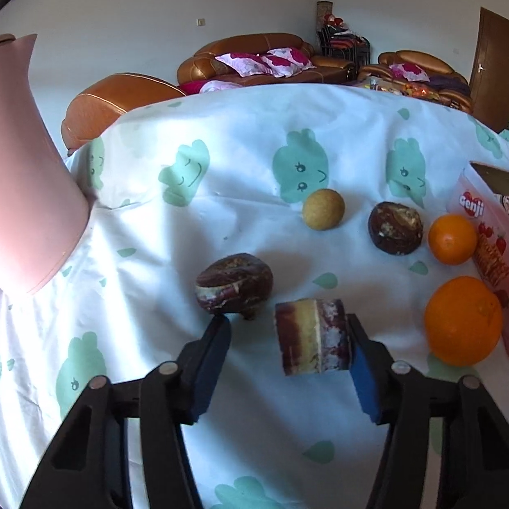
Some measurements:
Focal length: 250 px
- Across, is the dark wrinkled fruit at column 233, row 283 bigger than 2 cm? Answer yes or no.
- yes
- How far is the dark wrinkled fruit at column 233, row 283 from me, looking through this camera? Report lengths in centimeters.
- Somewhere near 10.6 cm.
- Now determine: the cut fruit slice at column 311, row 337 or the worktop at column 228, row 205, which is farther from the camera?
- The worktop, by depth.
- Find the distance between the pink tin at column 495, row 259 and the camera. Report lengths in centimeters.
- 12.4 cm.
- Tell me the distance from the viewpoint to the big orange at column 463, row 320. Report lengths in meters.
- Depth: 0.090 m.
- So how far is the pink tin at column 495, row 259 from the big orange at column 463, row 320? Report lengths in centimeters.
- About 7.4 cm, straight-line.
